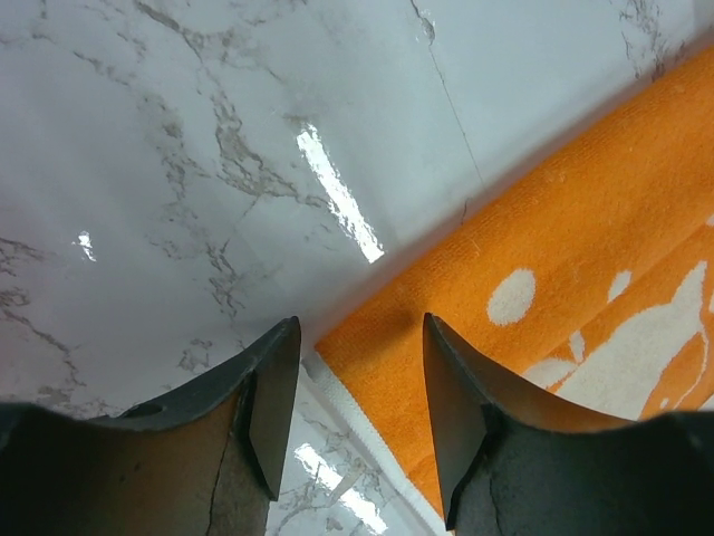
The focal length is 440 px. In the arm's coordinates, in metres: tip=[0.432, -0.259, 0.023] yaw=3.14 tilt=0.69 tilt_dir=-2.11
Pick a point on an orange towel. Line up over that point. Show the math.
Orange towel: at (578, 281)
Spot straight below the gripper: (351, 317)
Error right in the picture ≈ 0.108 m
Error up in the picture ≈ -0.001 m
Picture right, in the arm's axes = (cos(yaw), sin(yaw)) = (cos(3.14), sin(3.14)) = (-1.000, 0.002)
Picture up, in the arm's axes = (-sin(yaw), cos(yaw)) = (-0.002, -1.000)
Move = error right × picture right + error up × picture up = 0.108 × (-1.000, 0.002) + (-0.001) × (-0.002, -1.000) = (-0.108, 0.001) m
New position = tip + move = (0.432, -0.259) + (-0.108, 0.001) = (0.324, -0.258) m
Length of the move = √((-0.108)² + 0.001²) = 0.108 m
Lined up before the move (within 0.02 m)? 0.108 ≥ 0.02, so no
